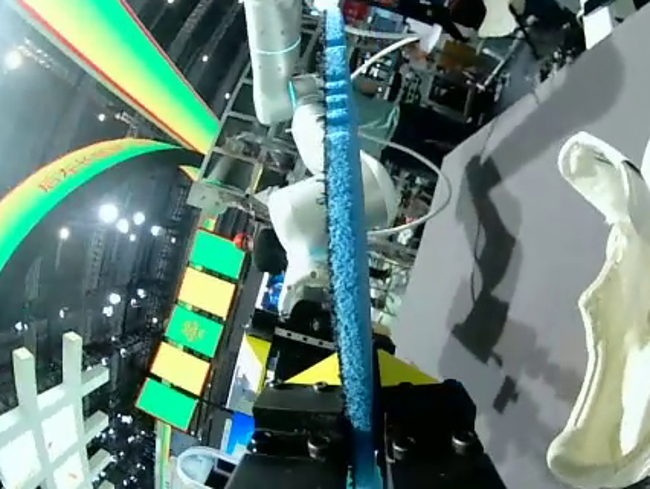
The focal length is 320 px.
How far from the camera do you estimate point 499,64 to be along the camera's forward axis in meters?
2.363

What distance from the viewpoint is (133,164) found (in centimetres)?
484.9

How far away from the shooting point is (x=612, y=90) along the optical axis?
0.816 feet

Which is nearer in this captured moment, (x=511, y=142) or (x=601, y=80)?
(x=601, y=80)

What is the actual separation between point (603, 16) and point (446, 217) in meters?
0.771

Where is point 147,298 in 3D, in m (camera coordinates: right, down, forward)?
(-3.952, 1.184, 6.285)

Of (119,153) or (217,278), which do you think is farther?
(217,278)

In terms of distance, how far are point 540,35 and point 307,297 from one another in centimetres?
259.6

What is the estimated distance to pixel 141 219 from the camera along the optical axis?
5581 millimetres

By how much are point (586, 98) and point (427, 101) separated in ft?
8.073

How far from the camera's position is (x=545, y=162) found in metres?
0.398

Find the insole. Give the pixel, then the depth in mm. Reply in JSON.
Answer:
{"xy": [345, 252], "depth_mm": 70}

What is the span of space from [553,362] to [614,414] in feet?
0.504

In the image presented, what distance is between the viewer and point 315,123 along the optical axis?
1.714ft

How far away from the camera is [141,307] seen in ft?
20.083

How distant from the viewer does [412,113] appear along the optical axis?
2399mm

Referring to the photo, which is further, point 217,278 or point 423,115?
point 217,278

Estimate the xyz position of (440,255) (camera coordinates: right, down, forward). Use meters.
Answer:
(0.286, 0.030, 0.771)
